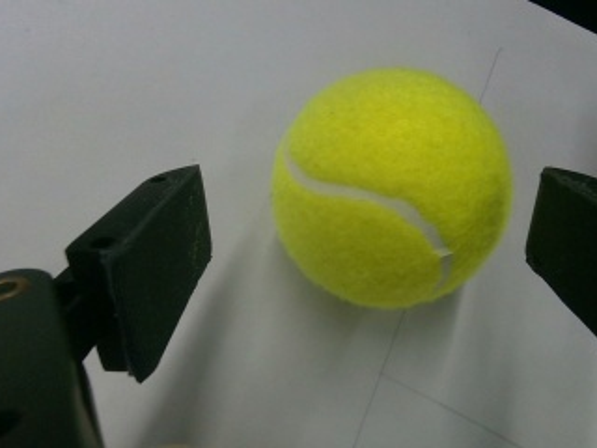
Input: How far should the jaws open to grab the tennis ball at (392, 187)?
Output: About 2.3in
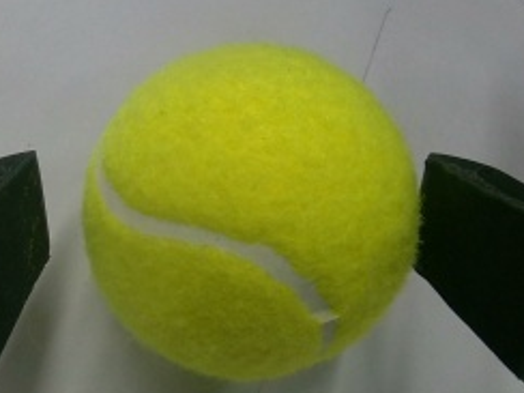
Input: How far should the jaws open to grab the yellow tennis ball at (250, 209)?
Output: About 2.2in
